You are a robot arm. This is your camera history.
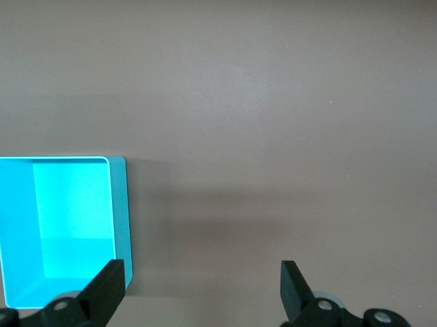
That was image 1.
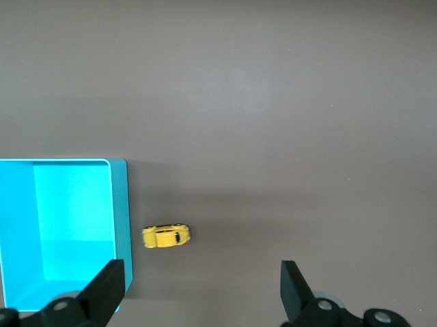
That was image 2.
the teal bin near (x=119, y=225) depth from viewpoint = 555 millimetres
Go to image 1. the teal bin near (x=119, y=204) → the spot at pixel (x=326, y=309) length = 527 millimetres
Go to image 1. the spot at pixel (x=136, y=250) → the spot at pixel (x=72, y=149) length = 280 millimetres
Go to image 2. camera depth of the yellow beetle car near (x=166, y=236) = 561 millimetres
